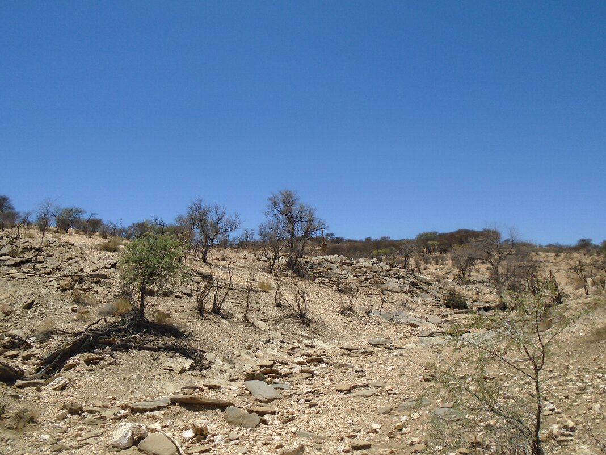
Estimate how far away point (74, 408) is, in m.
6.734
